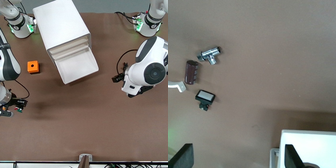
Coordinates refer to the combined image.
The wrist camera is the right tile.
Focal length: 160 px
To reach the short brown cylinder @ (x=191, y=72), how far do I go left or right, up or down, forward or back in centimetres?
I'd say 14.1 cm left, 9.9 cm up and 25.0 cm forward.
Left or right: where is the chrome metal fitting @ (x=210, y=56) relative to the jaws?
Hmm, left.
how much up/down does the arm need to go, in the gripper frame, to face the chrome metal fitting @ (x=210, y=56) straight on
(Unit: centimetres)
Nudge it 13.7 cm up.
